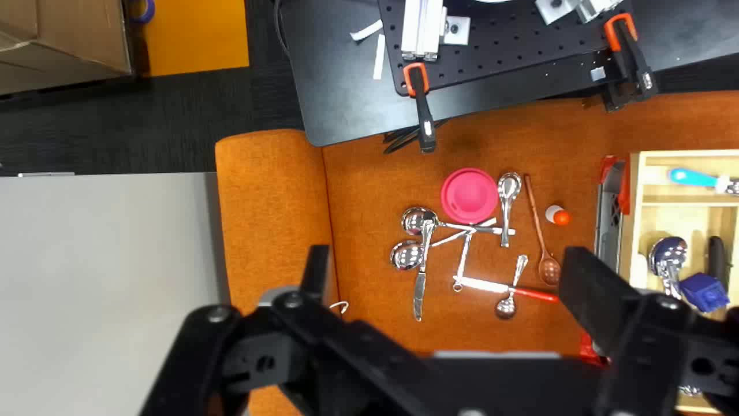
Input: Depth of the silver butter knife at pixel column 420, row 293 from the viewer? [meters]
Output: ~0.927 meters
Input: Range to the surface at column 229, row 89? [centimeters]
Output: ~144.9 centimeters
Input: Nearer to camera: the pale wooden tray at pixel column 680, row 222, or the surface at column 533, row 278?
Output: The pale wooden tray at pixel column 680, row 222
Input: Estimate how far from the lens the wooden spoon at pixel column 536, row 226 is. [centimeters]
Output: ~86.8 centimeters
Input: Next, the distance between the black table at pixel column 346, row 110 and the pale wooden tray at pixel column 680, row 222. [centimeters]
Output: ~59.7 centimeters
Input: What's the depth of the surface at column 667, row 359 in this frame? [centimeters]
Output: ~8.8 centimeters
